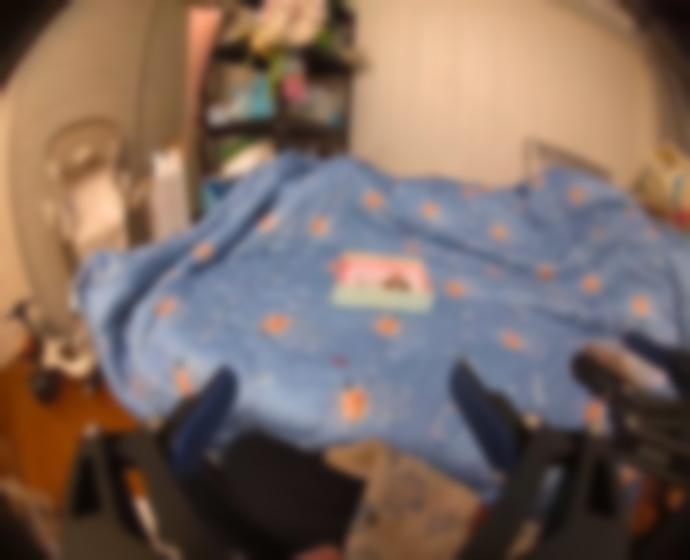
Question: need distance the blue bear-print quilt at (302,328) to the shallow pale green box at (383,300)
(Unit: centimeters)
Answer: About 16.9 cm.

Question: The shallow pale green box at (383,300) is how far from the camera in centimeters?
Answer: About 51.6 cm.

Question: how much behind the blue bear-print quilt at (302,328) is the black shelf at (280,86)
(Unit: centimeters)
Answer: About 31.9 cm.

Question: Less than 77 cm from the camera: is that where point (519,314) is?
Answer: Yes.

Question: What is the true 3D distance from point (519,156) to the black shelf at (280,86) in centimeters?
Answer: About 136.3 cm.

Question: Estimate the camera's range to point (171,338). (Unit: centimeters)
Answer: About 38.2 cm.

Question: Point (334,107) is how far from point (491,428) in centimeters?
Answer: About 174.3 cm.

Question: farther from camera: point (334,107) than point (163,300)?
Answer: Yes.

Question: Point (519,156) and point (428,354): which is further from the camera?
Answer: Point (519,156).

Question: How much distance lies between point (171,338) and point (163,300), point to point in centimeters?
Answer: About 11.3 cm.

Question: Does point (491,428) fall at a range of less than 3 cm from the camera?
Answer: No.

